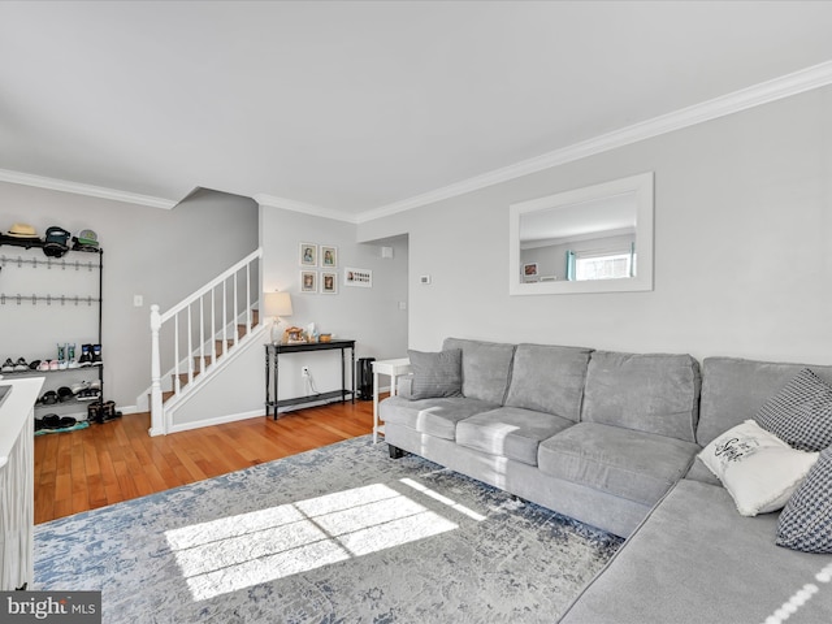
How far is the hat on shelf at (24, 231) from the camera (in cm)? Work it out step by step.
Endpoints: (7, 233), (38, 235)
Physical size ~ 27.8 cm
Apparent size = sqrt((38 - 7)**2 + (235 - 233)**2) = 31 px
Focal length ~ 390 px
Depth = focal length * physical size / apparent size = 390 * 27.8 / 31 = 349.7 cm
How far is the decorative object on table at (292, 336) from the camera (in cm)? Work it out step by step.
Endpoints: (281, 338), (307, 337)
Physical size ~ 29.4 cm
Apparent size = sqrt((307 - 281)**2 + (338 - 337)**2) = 26 px
Depth = focal length * physical size / apparent size = 390 * 29.4 / 26 = 441.0 cm
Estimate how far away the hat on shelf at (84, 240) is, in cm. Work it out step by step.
Endpoints: (72, 241), (98, 241)
Physical size ~ 26.3 cm
Apparent size = 98 - 72 = 26 px
Depth = focal length * physical size / apparent size = 390 * 26.3 / 26 = 394.5 cm
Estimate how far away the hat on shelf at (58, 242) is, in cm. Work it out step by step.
Endpoints: (56, 226), (56, 258)
Physical size ~ 30.4 cm
Apparent size = 258 - 226 = 32 px
Depth = focal length * physical size / apparent size = 390 * 30.4 / 32 = 370.5 cm
